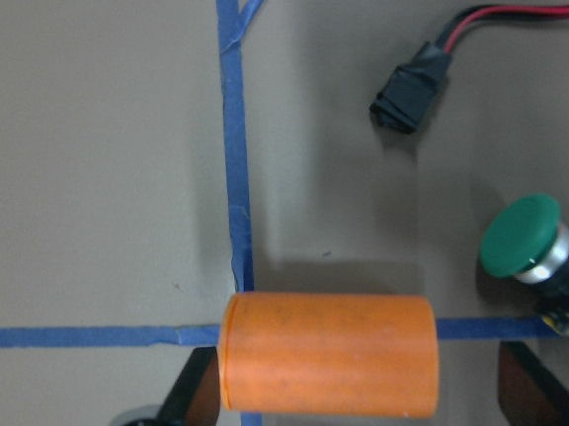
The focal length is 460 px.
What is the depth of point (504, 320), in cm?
20.8
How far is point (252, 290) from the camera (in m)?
0.211
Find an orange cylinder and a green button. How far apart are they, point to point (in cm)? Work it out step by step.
Orange cylinder: at (329, 353), depth ≈ 15.9 cm
Green button: at (524, 240), depth ≈ 17.3 cm
Offset in the image plane ≈ 8.3 cm
Depth offset = 17.3 - 15.9 = 1.4 cm
Distance = √(offset in the image plane² + depth offset²) = √(8.3² + 1.4²) = 8.4 cm
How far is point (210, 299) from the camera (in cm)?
21.3
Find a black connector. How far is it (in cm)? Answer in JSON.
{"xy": [410, 101], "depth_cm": 18.7}
